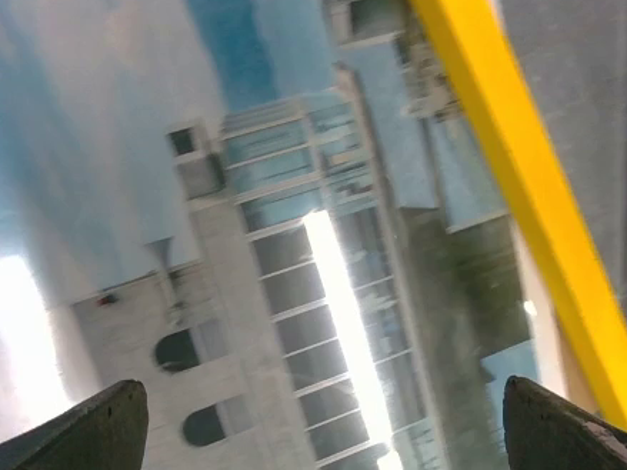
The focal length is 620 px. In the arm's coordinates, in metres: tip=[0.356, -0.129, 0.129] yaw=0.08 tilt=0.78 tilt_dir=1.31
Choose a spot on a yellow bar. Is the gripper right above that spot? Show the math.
Yellow bar: pixel (549, 237)
Where the gripper would land: (237, 315)
Error right in the image ≈ 0.140 m
Error up in the image ≈ 0.030 m
Image right, in the arm's axes = (cos(yaw), sin(yaw)) = (cos(0.08), sin(0.08)) = (0.997, 0.080)
Image up, in the arm's axes = (-sin(yaw), cos(yaw)) = (-0.080, 0.997)
Move = error right × image right + error up × image up = 0.140 × (0.997, 0.080) + 0.030 × (-0.080, 0.997) = (0.137, 0.041) m
Goal = tip + move = (0.356, -0.129) + (0.137, 0.041) = (0.493, -0.088) m
Distance to move = √(0.137² + 0.041²) = 0.143 m
Lined up (within 0.02 m)? 0.143 ≥ 0.02, so no
